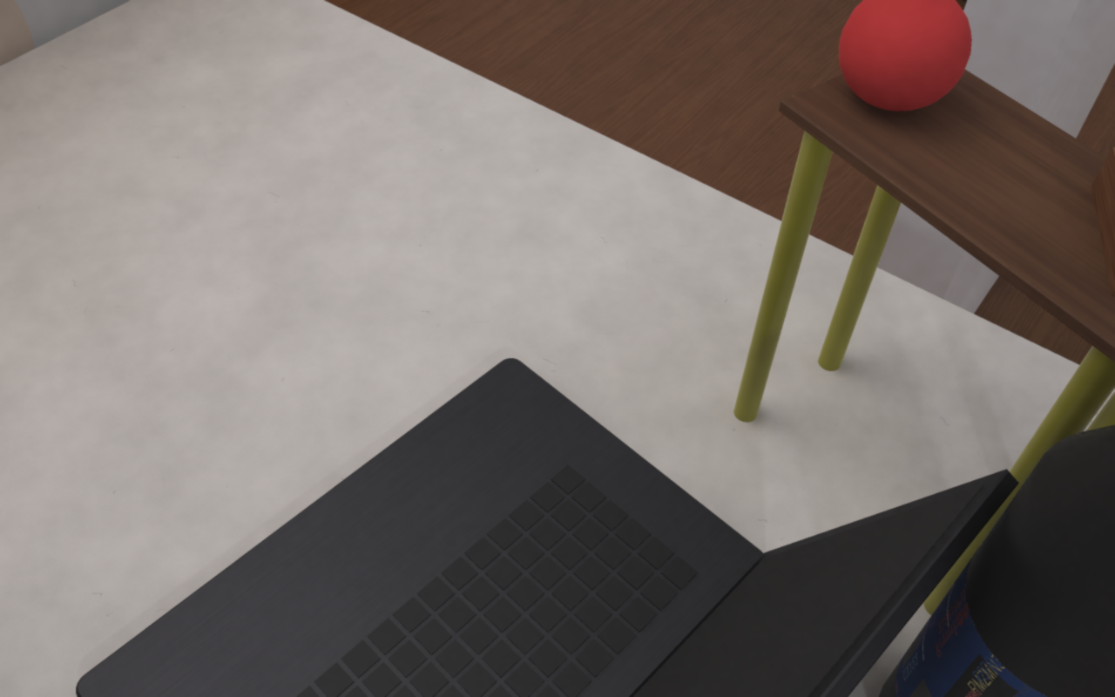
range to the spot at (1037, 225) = 17.9 inches
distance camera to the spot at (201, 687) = 21.9 inches
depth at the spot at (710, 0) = 98.7 inches
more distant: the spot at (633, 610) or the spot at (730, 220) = The spot at (730, 220)
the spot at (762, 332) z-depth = 24.6 inches
